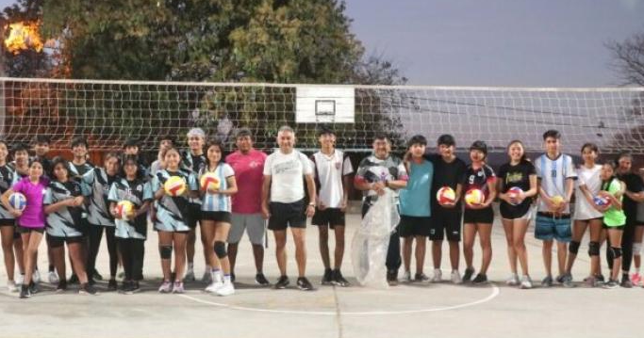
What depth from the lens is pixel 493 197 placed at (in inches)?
346

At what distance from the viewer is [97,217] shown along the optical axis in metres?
8.20

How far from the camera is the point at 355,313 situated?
7047 millimetres

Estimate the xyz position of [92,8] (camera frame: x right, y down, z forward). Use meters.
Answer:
(-6.85, -4.82, 22.80)

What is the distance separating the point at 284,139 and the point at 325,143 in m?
0.54

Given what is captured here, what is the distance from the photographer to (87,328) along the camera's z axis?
20.5 ft

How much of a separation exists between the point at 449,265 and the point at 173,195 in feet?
15.3

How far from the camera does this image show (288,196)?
330 inches

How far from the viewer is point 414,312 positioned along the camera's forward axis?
719 cm

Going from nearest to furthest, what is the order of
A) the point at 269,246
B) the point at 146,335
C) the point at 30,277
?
1. the point at 146,335
2. the point at 30,277
3. the point at 269,246

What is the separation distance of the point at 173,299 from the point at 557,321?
3.63m

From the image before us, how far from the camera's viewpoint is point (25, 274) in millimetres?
7759

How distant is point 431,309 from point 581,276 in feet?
11.0

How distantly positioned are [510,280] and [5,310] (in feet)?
17.8

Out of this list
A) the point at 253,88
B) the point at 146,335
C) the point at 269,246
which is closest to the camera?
the point at 146,335

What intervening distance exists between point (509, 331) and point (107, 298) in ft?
12.7

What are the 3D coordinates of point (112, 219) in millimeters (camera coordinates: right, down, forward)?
(-2255, 549, 8249)

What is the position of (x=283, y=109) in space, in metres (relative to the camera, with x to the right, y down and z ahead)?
(-1.15, -1.76, 22.82)

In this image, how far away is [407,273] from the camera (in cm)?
916

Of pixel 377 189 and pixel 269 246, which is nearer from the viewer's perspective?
pixel 377 189

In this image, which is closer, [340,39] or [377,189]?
[377,189]

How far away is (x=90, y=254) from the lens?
829 centimetres

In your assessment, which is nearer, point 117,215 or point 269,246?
point 117,215
